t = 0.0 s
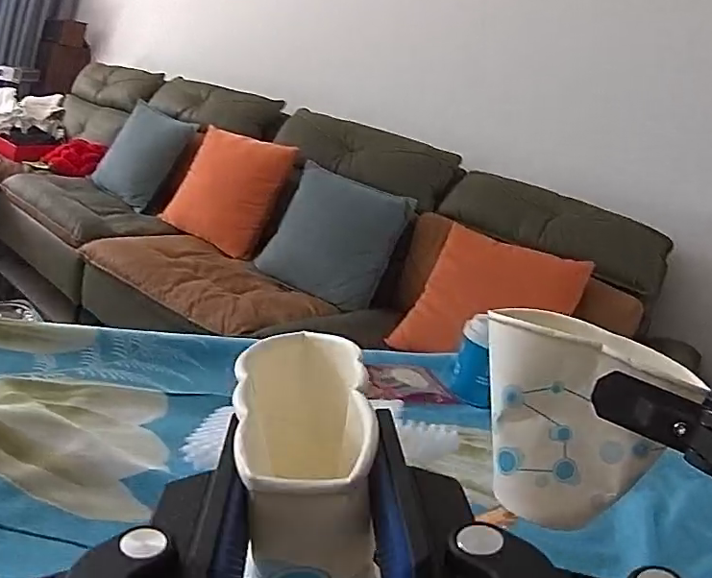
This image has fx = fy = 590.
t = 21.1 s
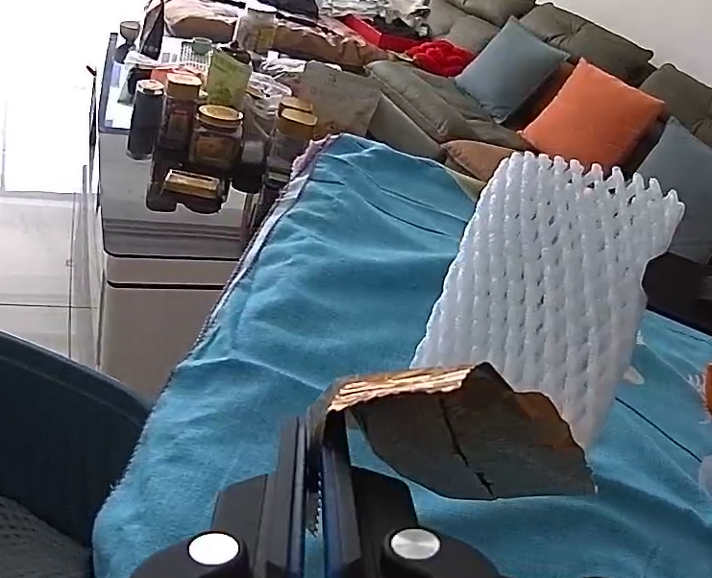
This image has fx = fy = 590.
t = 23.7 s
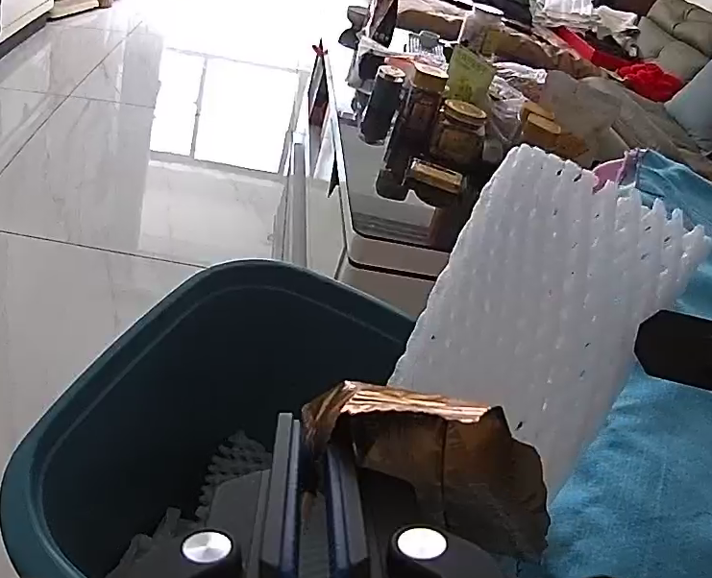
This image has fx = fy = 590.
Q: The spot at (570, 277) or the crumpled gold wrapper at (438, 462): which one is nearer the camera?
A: The crumpled gold wrapper at (438, 462) sits closer.
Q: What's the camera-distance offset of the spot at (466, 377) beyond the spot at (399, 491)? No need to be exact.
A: 0.1 m behind.
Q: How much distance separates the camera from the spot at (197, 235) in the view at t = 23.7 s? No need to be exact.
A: 1.4 m.
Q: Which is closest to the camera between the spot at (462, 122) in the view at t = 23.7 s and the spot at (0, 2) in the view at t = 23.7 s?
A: That's the spot at (462, 122) in the view at t = 23.7 s.
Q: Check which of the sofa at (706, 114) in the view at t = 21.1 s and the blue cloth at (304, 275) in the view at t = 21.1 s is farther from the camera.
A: The more distant is the sofa.
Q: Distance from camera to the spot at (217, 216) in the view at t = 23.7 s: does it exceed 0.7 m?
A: yep
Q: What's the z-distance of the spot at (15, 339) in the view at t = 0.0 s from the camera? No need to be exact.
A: It's about 0.4 m away.
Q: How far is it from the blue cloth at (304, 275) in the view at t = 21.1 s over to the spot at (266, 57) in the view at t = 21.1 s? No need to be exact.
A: Roughly 1.6 m.
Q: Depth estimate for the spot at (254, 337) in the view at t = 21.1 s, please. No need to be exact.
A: The spot at (254, 337) in the view at t = 21.1 s sits about 0.3 m away.
